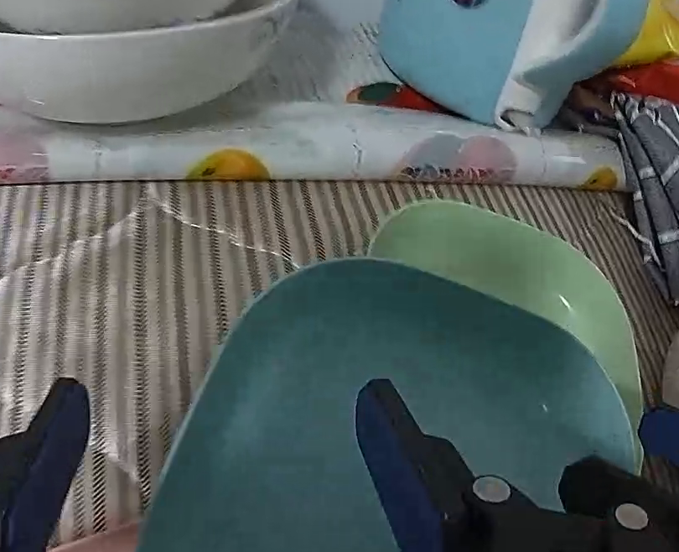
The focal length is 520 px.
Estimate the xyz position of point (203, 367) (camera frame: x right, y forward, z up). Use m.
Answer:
(-0.051, 0.190, -0.035)

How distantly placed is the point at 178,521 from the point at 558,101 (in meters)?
0.343

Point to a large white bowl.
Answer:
(106, 68)

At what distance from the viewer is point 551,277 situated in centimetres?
24.6

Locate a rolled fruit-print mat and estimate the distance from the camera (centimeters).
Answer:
(146, 157), 21.8 centimeters

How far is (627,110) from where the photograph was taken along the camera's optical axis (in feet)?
0.980

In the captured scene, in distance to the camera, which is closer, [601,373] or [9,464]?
[9,464]

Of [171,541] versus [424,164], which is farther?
[424,164]

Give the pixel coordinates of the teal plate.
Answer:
[367,470]

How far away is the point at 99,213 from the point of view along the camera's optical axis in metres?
0.214

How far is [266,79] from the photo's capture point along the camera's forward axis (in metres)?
0.304

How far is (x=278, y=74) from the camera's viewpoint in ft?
1.017

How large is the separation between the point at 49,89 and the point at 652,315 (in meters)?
0.352

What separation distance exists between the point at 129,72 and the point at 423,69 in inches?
7.77

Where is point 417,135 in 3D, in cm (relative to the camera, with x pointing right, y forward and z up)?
(4.3, 26.4, 7.3)

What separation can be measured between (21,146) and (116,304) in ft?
0.296

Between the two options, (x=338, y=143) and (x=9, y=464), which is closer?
(x=9, y=464)

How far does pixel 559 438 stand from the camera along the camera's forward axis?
0.526 ft

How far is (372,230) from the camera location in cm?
25.3

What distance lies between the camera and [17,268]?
0.187m
